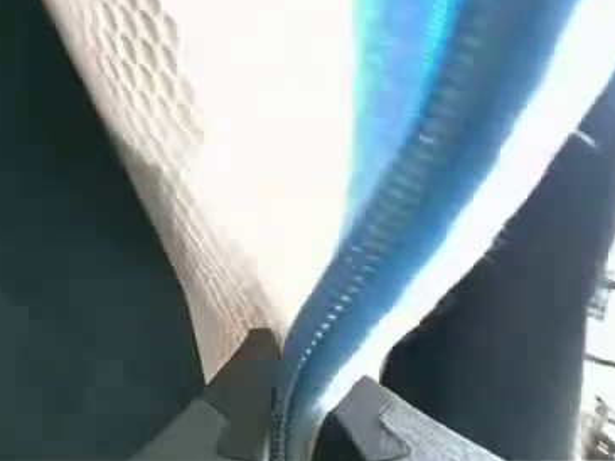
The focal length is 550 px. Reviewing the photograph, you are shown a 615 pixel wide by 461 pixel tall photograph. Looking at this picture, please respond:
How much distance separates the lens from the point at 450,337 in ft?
0.68

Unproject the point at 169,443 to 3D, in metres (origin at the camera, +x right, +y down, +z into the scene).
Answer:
(-0.016, 0.024, 0.060)

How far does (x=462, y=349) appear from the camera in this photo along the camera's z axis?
204 millimetres

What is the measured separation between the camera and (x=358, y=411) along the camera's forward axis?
0.07 metres

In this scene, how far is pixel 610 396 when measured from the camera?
3085 millimetres

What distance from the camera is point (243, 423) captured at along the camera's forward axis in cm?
6.5

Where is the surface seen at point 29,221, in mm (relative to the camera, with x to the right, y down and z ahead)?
(-69, -2, 128)

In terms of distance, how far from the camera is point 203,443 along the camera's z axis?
0.197ft

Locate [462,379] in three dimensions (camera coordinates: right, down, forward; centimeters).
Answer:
(5.5, 5.4, 20.3)

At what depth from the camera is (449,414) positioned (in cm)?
20.2

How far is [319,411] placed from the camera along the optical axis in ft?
0.25

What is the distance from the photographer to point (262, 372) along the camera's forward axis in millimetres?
81
